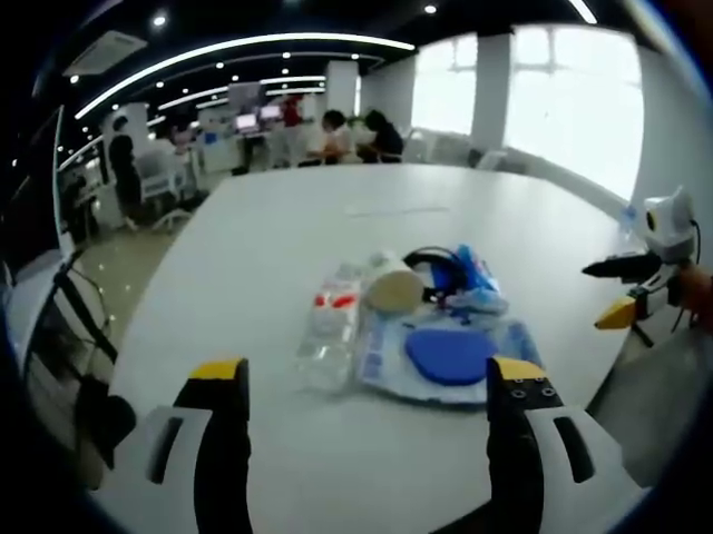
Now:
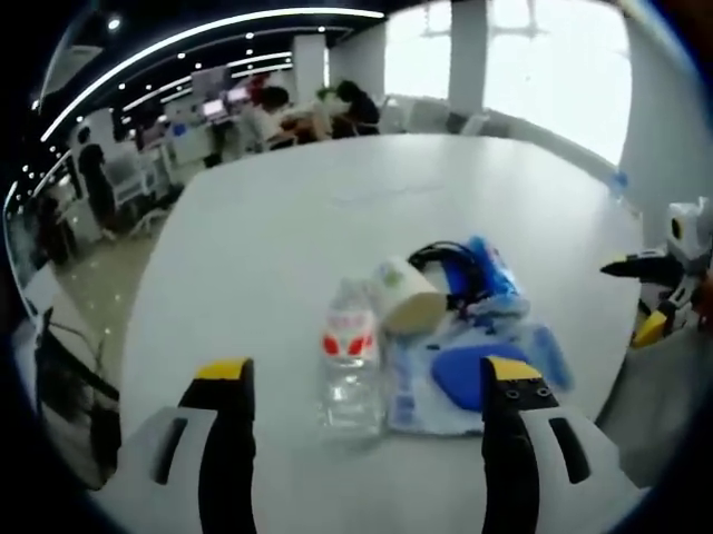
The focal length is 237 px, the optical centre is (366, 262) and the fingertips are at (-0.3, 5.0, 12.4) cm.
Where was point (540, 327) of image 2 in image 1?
[516, 323]
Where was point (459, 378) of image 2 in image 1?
[429, 354]
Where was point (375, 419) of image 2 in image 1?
[346, 373]
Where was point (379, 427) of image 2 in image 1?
[348, 379]
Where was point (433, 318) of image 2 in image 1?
[413, 301]
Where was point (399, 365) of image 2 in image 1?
[374, 330]
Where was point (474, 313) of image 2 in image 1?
[451, 304]
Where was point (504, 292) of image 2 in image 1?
[478, 287]
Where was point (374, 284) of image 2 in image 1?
[366, 268]
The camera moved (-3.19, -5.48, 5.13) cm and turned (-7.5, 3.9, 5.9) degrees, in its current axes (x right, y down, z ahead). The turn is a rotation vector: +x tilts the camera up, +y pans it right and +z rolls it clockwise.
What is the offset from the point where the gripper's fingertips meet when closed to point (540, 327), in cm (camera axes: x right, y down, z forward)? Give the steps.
Match in image 1: (516, 323)
Lens distortion: too large to triangulate
Depth ≈ 22.4 cm
Right of the camera ≈ 21.4 cm
Down from the camera ≈ 8.0 cm
From the fingertips = (right, down, depth) - fingertips = (21.4, 8.0, 22.4) - (-0.3, 5.0, 12.4) = (21.7, 3.0, 10.0) cm
Between the fingers? no
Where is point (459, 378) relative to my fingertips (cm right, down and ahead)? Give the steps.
Match in image 1: (429, 354)
Lens distortion: too large to triangulate
Depth ≈ 19.8 cm
Right of the camera ≈ 9.1 cm
Down from the camera ≈ 11.4 cm
From the fingertips = (right, down, depth) - fingertips = (9.1, 11.4, 19.8) - (-0.3, 5.0, 12.4) = (9.4, 6.4, 7.4) cm
Between the fingers? no
